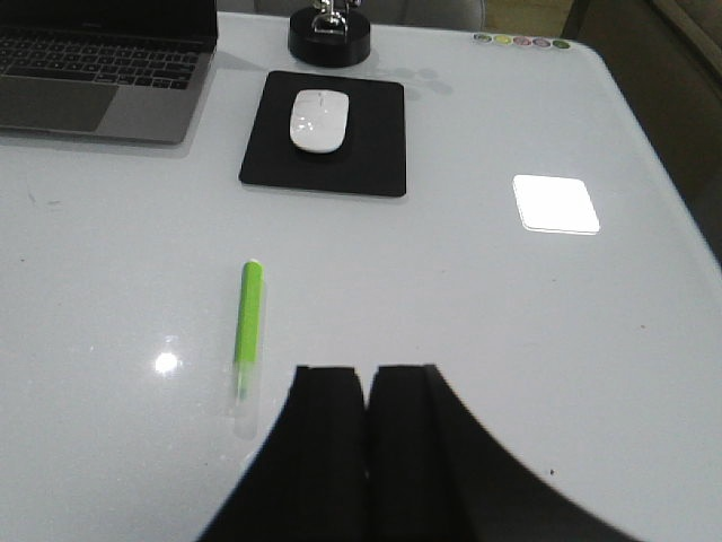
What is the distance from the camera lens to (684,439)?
1.307ft

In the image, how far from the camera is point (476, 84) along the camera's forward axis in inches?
27.27

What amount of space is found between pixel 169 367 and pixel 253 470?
34.5cm

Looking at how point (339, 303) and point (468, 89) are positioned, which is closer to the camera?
point (339, 303)

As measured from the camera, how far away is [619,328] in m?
0.46

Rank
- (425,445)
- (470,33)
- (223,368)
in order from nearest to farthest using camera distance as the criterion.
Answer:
1. (425,445)
2. (223,368)
3. (470,33)

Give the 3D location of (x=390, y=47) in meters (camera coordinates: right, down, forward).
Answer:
(0.044, -0.275, 0.733)

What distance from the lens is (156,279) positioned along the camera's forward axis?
0.45 meters

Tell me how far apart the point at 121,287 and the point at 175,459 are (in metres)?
0.15

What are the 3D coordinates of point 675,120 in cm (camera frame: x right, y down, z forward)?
(64.2, -27.8, 113.4)

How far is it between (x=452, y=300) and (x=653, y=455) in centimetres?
17.8

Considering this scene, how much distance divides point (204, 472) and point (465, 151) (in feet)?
1.34

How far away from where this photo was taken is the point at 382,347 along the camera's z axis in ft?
1.40

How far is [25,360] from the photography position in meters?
0.40

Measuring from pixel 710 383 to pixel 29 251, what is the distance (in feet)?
1.81

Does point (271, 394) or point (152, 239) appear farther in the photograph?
point (152, 239)

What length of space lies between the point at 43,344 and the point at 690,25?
1.27 meters

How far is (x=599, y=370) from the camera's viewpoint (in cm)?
43.0

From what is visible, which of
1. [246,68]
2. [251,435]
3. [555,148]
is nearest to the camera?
[251,435]

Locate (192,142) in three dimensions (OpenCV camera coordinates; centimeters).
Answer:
(-16.9, -11.7, 56.8)

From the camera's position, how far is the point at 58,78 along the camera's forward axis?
60.4cm

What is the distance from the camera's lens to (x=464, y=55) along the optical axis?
0.74 m
